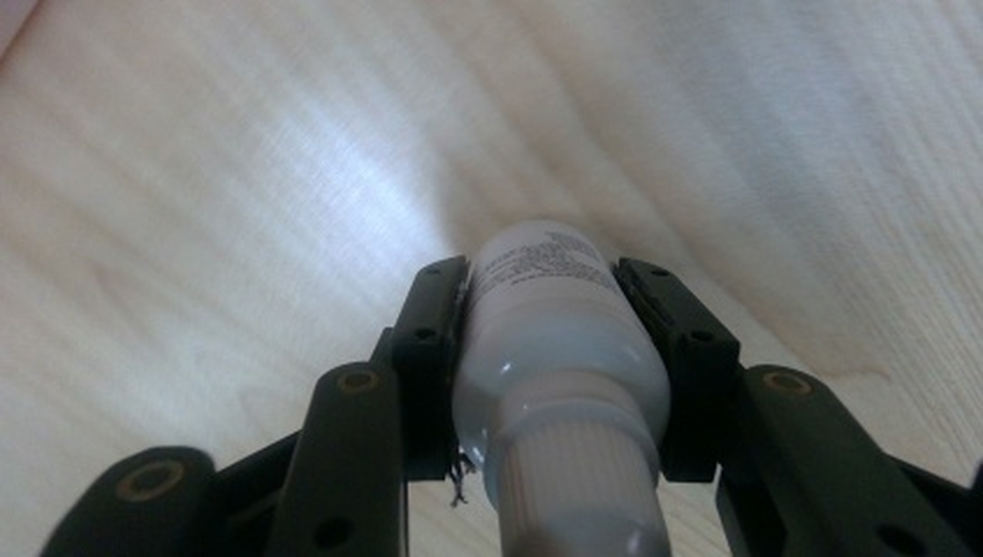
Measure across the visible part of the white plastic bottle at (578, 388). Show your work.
Actual span ≈ 3.0 cm
Endpoints: (455, 388), (666, 388)
Span in the image = 666 - 455 = 211 px
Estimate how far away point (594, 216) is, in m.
0.12
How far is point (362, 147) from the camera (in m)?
0.11
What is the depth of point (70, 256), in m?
0.12
